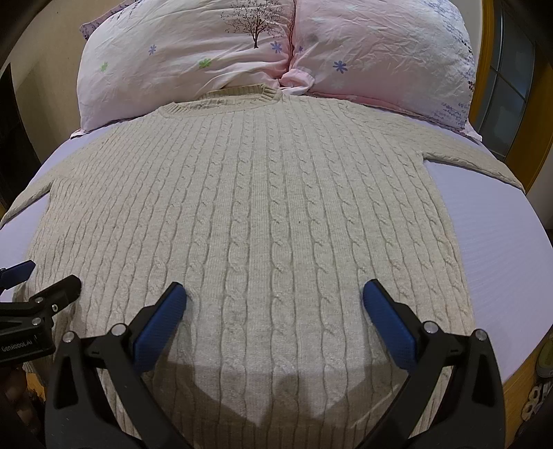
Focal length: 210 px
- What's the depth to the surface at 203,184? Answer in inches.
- 7.1in.
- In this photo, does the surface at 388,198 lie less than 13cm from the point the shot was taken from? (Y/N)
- N.
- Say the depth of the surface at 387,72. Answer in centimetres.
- 28.2cm.
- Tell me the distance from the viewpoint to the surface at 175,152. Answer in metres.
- 0.217m.
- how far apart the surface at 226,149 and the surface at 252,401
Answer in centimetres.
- 22.4cm.
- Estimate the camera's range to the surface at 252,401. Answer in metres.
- 0.080m.
